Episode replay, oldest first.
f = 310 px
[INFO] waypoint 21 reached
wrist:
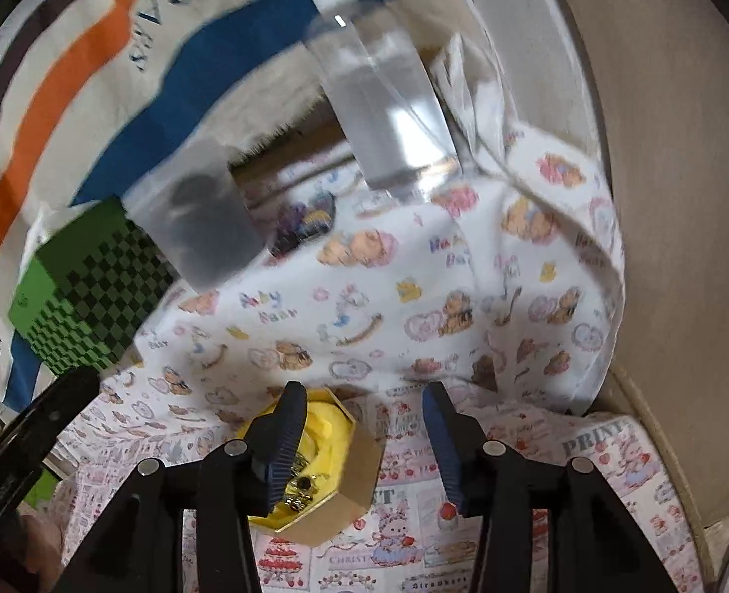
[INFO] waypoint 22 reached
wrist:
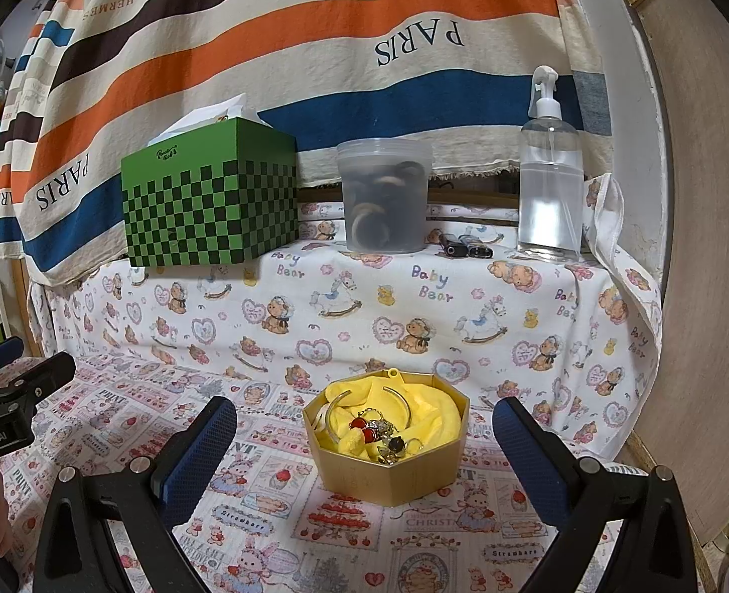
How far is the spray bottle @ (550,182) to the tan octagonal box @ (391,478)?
Approximately 29.7cm.
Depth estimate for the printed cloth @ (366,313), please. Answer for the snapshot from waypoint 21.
Approximately 20.7cm.
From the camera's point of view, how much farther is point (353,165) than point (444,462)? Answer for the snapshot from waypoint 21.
Approximately 18.5cm.
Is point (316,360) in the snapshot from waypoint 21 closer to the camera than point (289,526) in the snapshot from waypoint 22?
No.
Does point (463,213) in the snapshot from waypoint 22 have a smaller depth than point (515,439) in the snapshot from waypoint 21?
No.
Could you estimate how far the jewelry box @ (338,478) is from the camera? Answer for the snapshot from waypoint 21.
Approximately 17.3cm.
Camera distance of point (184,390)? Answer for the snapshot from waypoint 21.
Approximately 25.9cm.
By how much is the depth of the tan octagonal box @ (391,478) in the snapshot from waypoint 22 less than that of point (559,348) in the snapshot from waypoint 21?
8.1cm.
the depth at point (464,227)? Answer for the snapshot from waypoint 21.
Approximately 17.0cm.
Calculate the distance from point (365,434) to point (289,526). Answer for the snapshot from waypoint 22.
Approximately 9.4cm.
